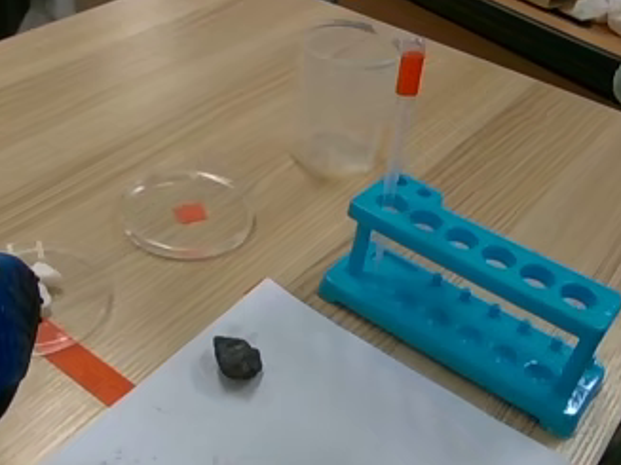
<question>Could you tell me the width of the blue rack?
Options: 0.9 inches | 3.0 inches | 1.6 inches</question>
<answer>3.0 inches</answer>
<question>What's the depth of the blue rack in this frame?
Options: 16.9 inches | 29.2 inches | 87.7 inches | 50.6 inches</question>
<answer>16.9 inches</answer>
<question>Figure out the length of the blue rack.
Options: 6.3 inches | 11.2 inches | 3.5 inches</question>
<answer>6.3 inches</answer>
